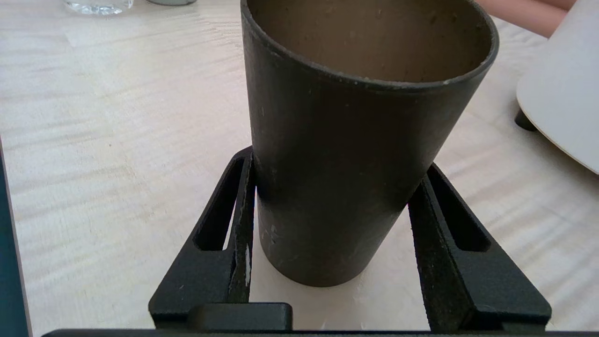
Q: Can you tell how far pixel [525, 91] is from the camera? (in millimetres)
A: 263
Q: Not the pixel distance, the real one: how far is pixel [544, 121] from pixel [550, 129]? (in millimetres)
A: 9
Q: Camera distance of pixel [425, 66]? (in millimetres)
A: 109
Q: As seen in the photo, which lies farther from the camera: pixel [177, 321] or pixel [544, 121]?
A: pixel [544, 121]
